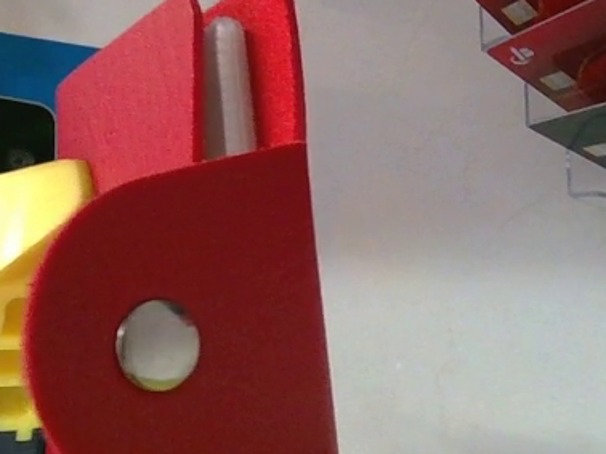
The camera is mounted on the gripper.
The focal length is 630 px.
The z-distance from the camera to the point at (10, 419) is 0.140 m.
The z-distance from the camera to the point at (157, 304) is 0.068 m.
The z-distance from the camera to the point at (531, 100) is 0.307 m.
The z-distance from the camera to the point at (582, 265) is 0.271 m.
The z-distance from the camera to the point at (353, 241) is 0.463 m.
